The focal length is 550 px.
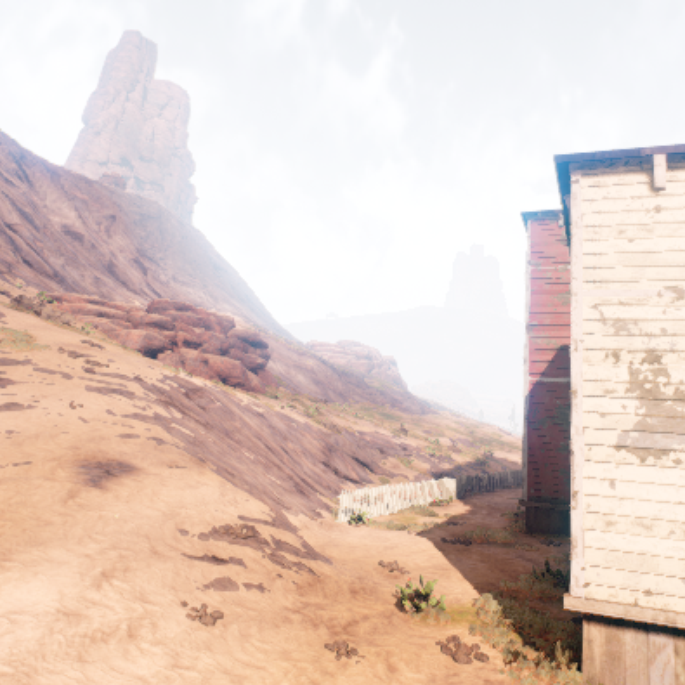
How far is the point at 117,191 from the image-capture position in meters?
67.1

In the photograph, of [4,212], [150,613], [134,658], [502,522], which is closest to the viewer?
[134,658]

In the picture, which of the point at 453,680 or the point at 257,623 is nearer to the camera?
the point at 453,680

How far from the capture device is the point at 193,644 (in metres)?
7.28

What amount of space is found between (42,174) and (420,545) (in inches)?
2094

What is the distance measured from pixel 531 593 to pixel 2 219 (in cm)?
3885

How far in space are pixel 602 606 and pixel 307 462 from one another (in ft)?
58.7

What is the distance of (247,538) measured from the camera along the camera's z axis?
10.9 m

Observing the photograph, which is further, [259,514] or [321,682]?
[259,514]

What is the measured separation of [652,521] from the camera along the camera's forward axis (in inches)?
270

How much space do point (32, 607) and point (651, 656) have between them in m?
7.38

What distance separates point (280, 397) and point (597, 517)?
90.5 feet

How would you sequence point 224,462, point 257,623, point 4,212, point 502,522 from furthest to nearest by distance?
point 4,212
point 502,522
point 224,462
point 257,623

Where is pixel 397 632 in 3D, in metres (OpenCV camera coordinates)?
(0.92, 4.34, 8.85)

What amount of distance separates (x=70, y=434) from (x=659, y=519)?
39.2ft

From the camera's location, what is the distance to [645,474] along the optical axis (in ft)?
22.8

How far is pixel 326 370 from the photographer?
5934 cm

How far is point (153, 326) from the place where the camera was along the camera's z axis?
99.9 ft

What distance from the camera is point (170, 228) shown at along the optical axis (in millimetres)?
74627

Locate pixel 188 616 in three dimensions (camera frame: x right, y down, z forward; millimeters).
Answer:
(-1902, 3470, 7865)

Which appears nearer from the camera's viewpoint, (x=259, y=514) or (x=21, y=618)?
(x=21, y=618)

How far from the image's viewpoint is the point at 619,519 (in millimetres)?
7016

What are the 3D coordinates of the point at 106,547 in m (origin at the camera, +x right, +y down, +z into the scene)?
(-3.40, 2.97, 9.13)
